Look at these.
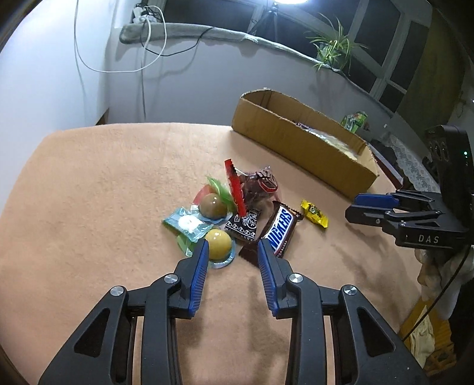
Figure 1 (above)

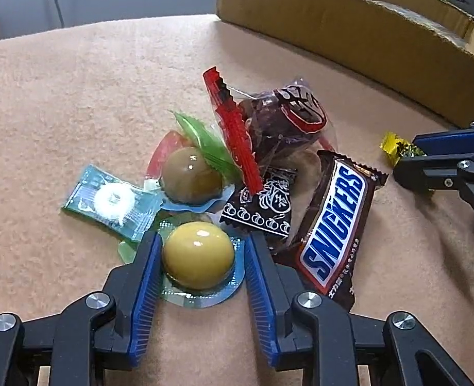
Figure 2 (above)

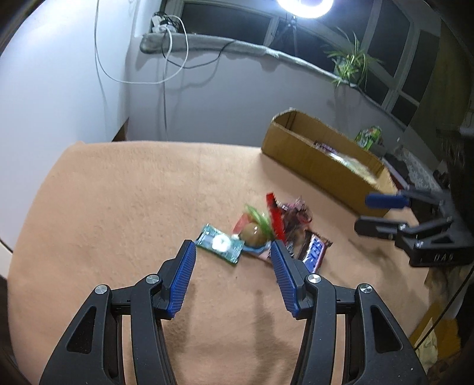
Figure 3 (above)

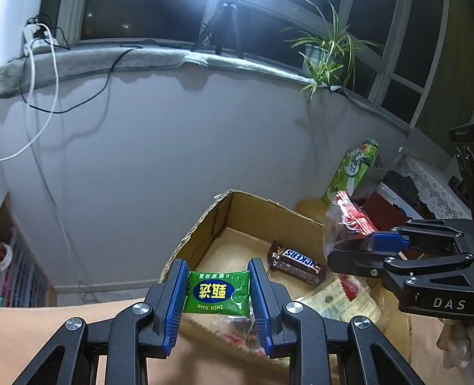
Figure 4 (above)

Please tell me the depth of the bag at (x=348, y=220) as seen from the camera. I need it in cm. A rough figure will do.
Around 14 cm.
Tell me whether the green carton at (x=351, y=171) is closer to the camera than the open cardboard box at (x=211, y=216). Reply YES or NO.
NO.
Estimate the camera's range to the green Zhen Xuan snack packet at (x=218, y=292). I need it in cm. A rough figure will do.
Around 10 cm.
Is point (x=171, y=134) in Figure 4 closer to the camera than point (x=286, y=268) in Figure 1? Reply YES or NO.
NO.
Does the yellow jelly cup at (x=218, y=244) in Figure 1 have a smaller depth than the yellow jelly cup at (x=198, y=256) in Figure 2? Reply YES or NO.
NO.
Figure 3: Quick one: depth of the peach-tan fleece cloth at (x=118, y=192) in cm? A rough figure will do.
Around 19 cm.
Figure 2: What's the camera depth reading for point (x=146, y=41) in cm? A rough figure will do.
Around 21 cm.
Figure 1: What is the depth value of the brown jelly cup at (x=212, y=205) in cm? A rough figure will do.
Around 17 cm.
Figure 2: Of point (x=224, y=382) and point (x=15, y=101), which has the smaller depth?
Point (x=224, y=382).
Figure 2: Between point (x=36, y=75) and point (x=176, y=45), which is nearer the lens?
Point (x=36, y=75).
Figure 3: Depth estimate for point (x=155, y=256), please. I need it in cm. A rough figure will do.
Around 15 cm.
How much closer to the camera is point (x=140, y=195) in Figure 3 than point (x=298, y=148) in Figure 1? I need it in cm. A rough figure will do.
7 cm.
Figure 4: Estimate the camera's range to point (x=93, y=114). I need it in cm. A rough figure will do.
Around 39 cm.
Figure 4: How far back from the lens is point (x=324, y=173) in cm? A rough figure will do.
Around 83 cm.
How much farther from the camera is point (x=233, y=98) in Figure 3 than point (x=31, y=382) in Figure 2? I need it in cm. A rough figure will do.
55 cm.
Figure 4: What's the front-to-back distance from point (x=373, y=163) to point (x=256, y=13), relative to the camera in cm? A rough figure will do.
Around 24 cm.
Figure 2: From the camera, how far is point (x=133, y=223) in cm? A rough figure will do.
Around 12 cm.
